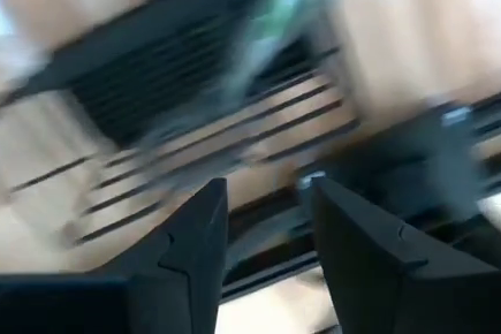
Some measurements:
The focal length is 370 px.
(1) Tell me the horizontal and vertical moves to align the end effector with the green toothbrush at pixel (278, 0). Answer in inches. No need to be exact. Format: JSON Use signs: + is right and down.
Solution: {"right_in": 1, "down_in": -2}
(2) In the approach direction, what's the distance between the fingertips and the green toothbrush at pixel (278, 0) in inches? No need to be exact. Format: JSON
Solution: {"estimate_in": 6}
